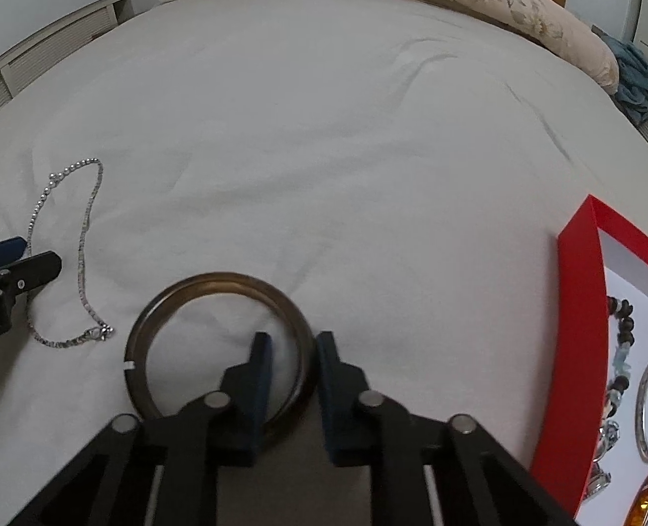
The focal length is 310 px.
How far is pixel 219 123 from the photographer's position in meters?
0.188

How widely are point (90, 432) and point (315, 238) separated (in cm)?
13.0

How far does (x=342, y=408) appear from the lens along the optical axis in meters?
0.078

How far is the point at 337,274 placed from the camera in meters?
0.127

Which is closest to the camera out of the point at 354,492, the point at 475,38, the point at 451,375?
the point at 354,492

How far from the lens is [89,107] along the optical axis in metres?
0.221

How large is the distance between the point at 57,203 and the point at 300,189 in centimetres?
16.6

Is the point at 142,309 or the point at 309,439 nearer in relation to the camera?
the point at 309,439

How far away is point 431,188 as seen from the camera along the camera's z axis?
16.0 centimetres

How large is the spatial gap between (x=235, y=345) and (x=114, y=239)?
90 millimetres

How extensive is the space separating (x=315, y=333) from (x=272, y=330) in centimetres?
1.6

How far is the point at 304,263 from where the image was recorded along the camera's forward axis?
0.424ft

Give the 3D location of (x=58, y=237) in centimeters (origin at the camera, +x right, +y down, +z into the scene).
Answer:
(-15.6, -1.6, 13.0)

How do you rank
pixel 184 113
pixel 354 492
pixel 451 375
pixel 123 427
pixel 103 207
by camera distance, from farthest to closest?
pixel 184 113 → pixel 103 207 → pixel 451 375 → pixel 354 492 → pixel 123 427

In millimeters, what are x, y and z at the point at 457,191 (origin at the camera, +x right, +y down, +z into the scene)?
(77, -40, 160)

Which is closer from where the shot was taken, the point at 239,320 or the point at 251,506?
the point at 251,506

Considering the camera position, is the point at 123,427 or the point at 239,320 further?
the point at 239,320

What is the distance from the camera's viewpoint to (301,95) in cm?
21.2

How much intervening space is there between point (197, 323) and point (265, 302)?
0.094ft

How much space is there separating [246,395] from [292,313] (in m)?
0.039

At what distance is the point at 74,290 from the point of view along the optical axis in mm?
113

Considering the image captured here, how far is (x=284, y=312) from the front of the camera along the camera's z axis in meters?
0.112

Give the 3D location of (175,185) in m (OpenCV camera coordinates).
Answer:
(-0.082, -0.043, 0.152)
